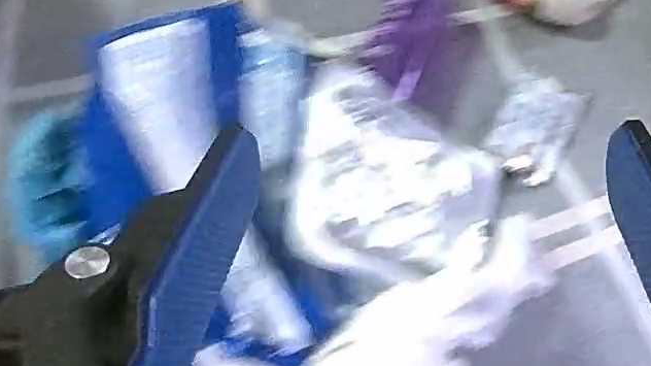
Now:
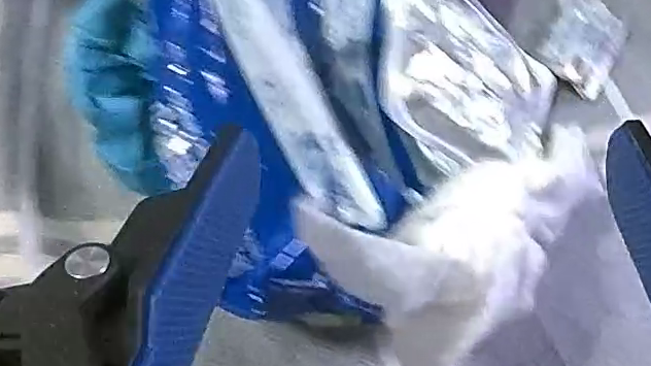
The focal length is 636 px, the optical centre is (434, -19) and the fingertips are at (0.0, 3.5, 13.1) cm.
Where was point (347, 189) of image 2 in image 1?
[272, 313]
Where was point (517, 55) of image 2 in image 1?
[456, 154]
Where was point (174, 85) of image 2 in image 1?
[107, 213]
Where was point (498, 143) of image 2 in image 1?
[429, 254]
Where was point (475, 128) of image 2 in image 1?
[403, 246]
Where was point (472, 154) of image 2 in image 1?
[399, 270]
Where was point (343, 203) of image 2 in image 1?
[269, 326]
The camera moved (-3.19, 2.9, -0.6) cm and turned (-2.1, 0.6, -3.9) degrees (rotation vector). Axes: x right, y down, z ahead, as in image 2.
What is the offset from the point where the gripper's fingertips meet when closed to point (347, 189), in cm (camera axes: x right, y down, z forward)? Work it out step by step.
In image 1: (272, 313)
Lens distortion: too large to triangulate
Depth ≈ 16.8 cm
Right of the camera ≈ -2.4 cm
Down from the camera ≈ 5.7 cm
Offset = (right, down, depth) − fingertips = (-2.4, 5.7, 16.8) − (0.0, 3.5, 13.1) = (-2.4, 2.2, 3.7) cm
Would the fingertips close on that exact spot? no
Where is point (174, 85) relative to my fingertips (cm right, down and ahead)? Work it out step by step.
In image 1: (107, 213)
Lens distortion: too large to triangulate
Depth ≈ 17.3 cm
Right of the camera ≈ -7.6 cm
Down from the camera ≈ 3.0 cm
Offset = (right, down, depth) − fingertips = (-7.6, 3.0, 17.3) − (0.0, 3.5, 13.1) = (-7.6, -0.5, 4.2) cm
Would the fingertips close on that exact spot? no
